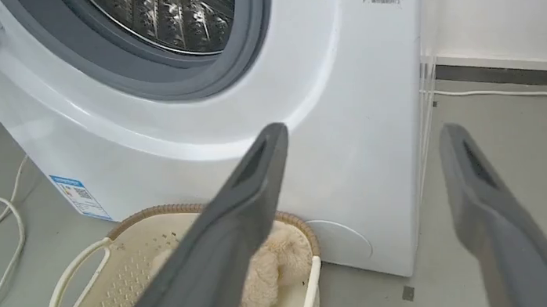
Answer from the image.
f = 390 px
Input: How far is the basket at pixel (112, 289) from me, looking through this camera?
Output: Close to 0.582 meters.
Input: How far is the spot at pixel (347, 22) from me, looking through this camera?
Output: Close to 0.297 meters.
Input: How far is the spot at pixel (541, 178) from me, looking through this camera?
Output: Close to 0.632 meters.
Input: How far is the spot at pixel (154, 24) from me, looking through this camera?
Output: Close to 0.549 meters.
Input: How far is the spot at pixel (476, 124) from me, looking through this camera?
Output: Close to 0.757 meters.
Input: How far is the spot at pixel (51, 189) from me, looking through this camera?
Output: Close to 0.918 meters.
